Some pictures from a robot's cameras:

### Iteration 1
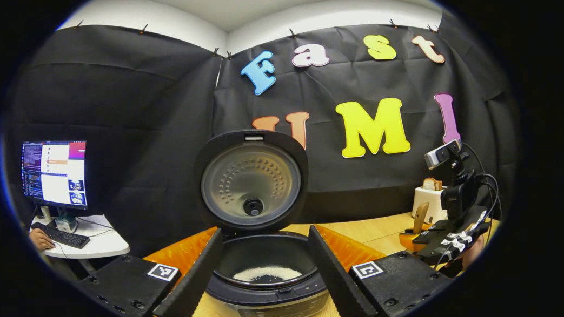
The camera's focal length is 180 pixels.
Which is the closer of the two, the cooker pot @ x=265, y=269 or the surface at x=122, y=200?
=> the cooker pot @ x=265, y=269
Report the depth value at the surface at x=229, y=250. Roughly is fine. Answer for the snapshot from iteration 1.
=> around 281 mm

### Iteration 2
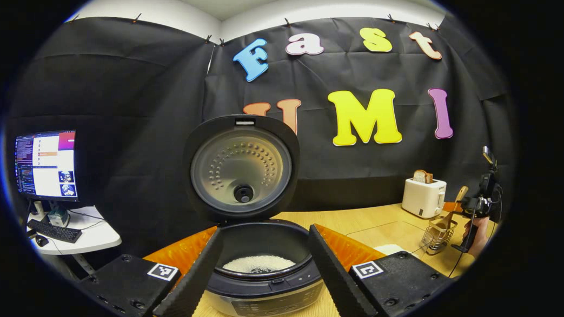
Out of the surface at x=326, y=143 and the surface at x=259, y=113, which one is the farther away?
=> the surface at x=259, y=113
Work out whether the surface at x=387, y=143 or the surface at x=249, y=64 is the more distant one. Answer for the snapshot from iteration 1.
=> the surface at x=249, y=64
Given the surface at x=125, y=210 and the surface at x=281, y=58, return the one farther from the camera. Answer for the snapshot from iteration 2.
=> the surface at x=281, y=58

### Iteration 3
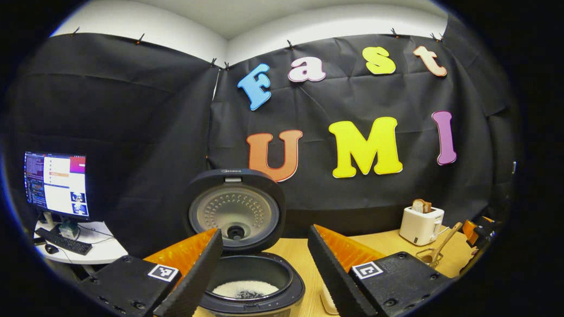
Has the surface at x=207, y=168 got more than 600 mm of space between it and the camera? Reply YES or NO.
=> YES
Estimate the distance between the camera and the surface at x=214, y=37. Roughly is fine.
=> around 1343 mm
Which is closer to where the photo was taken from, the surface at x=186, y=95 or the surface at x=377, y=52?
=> the surface at x=377, y=52

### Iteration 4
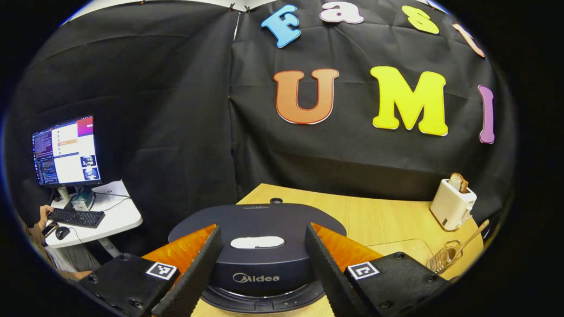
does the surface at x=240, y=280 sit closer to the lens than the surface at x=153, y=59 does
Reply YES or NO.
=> YES
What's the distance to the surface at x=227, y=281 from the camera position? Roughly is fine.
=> around 106 mm
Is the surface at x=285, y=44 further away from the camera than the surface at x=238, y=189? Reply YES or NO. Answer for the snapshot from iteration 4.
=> NO
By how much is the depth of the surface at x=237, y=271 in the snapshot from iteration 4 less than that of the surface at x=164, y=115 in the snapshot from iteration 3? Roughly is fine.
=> 663 mm
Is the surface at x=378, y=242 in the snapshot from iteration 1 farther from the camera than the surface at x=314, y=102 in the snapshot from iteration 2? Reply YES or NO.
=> NO
